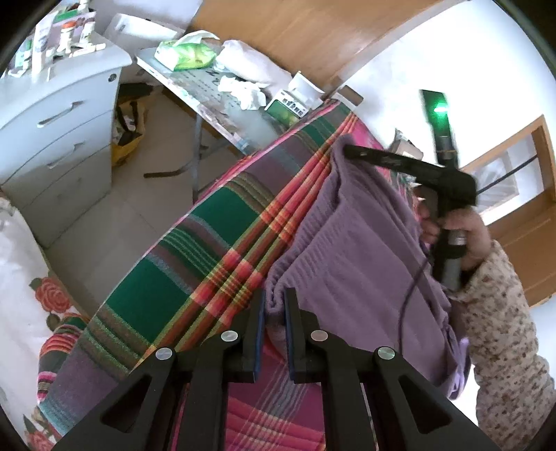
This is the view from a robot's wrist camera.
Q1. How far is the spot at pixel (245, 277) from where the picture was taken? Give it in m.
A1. The spot at pixel (245, 277) is at a depth of 0.132 metres.

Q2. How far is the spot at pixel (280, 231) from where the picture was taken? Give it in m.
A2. The spot at pixel (280, 231) is at a depth of 0.165 metres.

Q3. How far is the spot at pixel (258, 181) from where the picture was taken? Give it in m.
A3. The spot at pixel (258, 181) is at a depth of 0.171 metres.

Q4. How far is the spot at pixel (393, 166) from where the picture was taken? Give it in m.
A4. The spot at pixel (393, 166) is at a depth of 0.201 metres.

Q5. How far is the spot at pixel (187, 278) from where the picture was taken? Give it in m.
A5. The spot at pixel (187, 278) is at a depth of 0.110 metres.

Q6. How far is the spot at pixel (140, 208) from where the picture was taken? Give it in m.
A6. The spot at pixel (140, 208) is at a depth of 0.733 metres.

